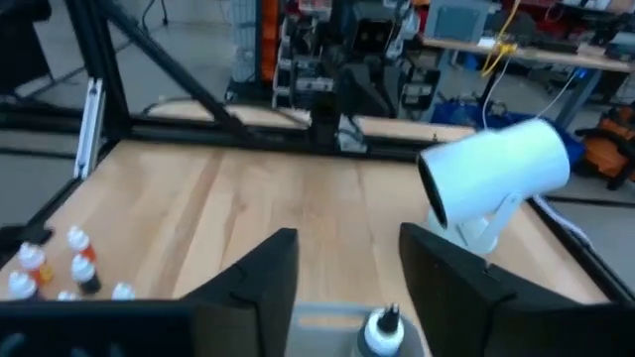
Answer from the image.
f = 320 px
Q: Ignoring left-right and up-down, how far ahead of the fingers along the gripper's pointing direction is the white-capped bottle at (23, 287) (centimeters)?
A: 14.6 centimeters
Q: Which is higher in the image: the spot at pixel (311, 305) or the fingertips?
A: the fingertips
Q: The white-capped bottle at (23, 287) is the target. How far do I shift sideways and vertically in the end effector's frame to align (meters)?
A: 0.286 meters to the left, 0.141 meters down
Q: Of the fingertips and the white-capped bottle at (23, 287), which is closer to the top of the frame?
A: the fingertips
